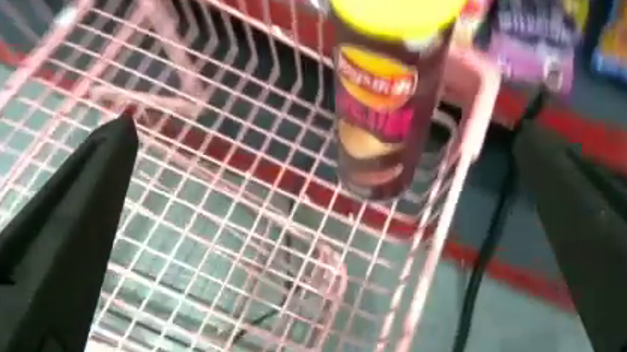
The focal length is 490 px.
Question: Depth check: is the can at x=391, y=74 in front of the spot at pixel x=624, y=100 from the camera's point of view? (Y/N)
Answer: Y

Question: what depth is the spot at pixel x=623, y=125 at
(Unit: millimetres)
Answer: Around 587 millimetres.

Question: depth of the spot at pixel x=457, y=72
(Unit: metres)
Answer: The spot at pixel x=457, y=72 sits about 0.347 metres away.

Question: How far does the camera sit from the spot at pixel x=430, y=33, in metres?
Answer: Roughly 0.240 metres from the viewpoint.

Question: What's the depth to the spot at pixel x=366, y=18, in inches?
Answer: Around 9.4 inches.

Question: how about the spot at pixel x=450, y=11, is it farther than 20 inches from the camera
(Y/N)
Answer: N

